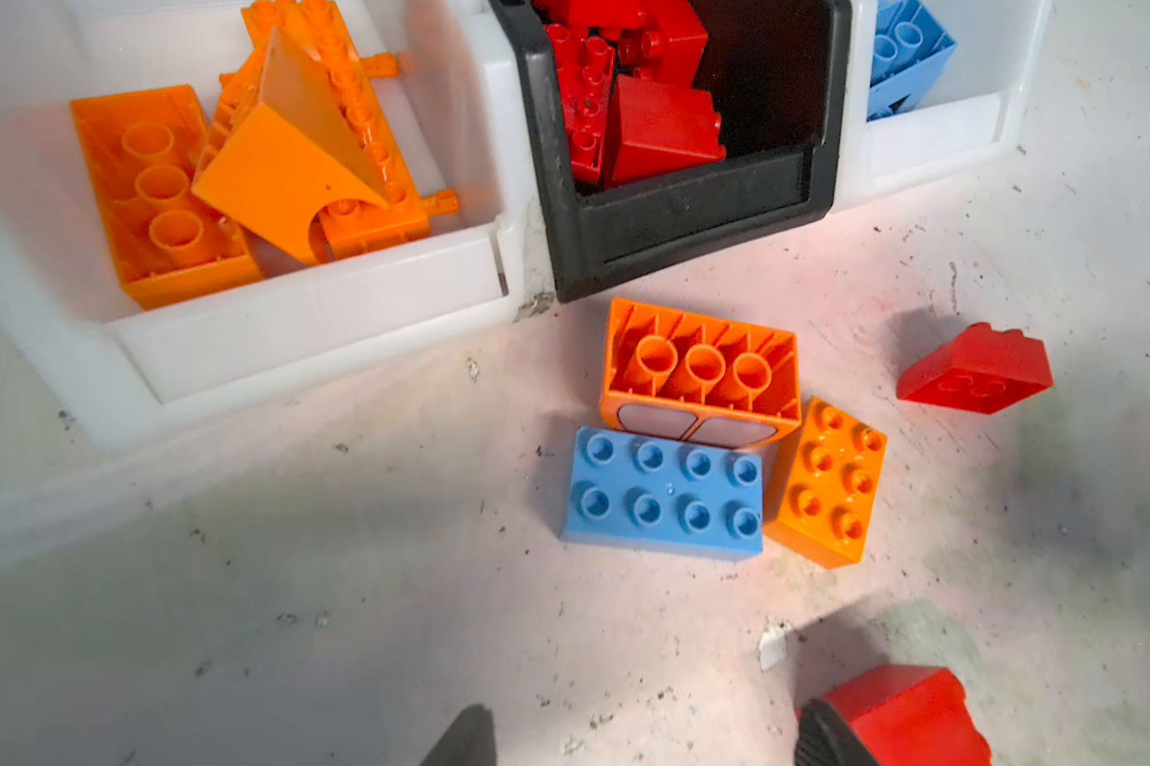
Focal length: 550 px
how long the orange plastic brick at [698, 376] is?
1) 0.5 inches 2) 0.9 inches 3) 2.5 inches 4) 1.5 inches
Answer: 3)
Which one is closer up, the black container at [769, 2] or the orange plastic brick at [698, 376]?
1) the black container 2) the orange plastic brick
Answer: 2)
